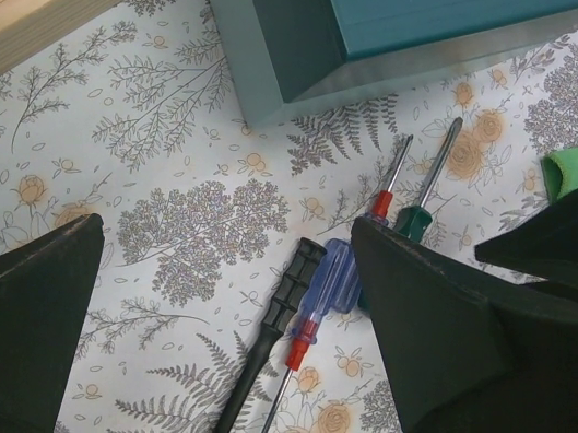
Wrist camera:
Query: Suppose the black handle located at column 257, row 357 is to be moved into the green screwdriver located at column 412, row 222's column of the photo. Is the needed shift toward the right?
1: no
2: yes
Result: 2: yes
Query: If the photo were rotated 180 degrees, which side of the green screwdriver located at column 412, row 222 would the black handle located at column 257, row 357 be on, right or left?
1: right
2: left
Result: 1: right
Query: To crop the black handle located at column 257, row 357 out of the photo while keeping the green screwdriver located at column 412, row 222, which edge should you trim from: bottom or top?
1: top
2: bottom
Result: 2: bottom
